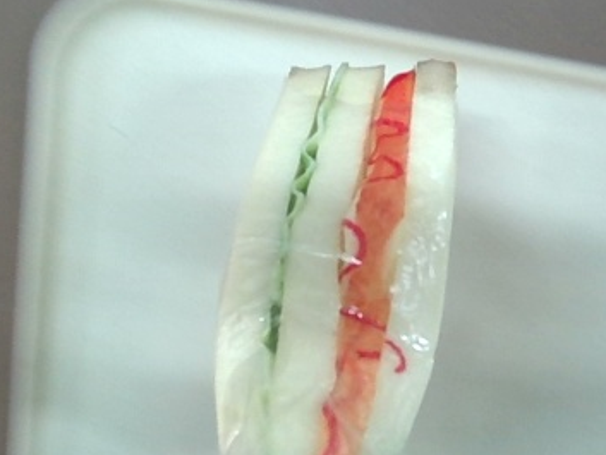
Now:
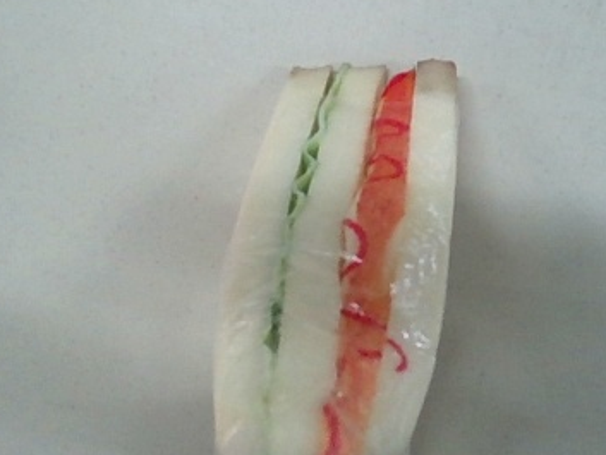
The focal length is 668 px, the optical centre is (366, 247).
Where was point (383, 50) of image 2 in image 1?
[509, 181]
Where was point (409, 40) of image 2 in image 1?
[529, 173]
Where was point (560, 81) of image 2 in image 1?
out of view
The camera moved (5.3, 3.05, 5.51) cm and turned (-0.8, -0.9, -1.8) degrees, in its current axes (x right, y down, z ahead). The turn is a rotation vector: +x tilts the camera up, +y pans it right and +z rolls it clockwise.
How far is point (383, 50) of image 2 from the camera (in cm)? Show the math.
In image 1: (509, 181)
Lens distortion: small
Corrected for the turn = (509, 181) rotated by (0.8, 0.9, 1.8) degrees = (522, 176)
Parallax in x = 522 - 383 = 139 px
Pixels from centre = 522 - 366 = 156 px
Depth = (focal length * move right - pixels from centre * move ahead) / parallax = (668 * 5.3 - 156 * 5.51) / 139 = (3540.4 - 859.56) / 139 = 2680.84 / 139 = 19.3 cm
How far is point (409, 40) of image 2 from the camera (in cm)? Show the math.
In image 1: (529, 173)
Lens distortion: small
Corrected for the turn = (529, 173) rotated by (0.8, 0.9, 1.8) degrees = (543, 169)
Parallax in x = 543 - 409 = 134 px
Pixels from centre = 543 - 366 = 177 px
Depth = (focal length * move right - pixels from centre * move ahead) / parallax = (668 * 5.3 - 177 * 5.51) / 134 = (3540.4 - 975.27) / 134 = 2565.13 / 134 = 19.1 cm
